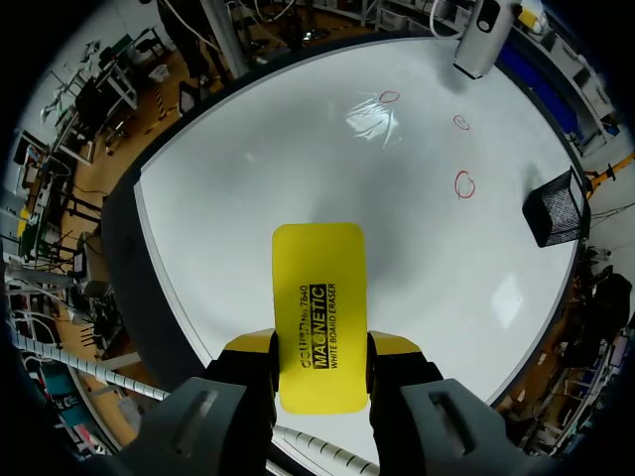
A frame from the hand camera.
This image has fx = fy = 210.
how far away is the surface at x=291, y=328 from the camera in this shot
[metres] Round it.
0.09
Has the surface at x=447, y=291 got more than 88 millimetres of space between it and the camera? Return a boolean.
true
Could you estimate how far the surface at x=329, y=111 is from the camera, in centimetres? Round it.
22
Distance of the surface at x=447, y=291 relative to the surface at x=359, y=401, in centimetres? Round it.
15
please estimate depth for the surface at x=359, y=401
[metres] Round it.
0.08
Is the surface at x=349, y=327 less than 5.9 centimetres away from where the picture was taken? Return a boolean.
false
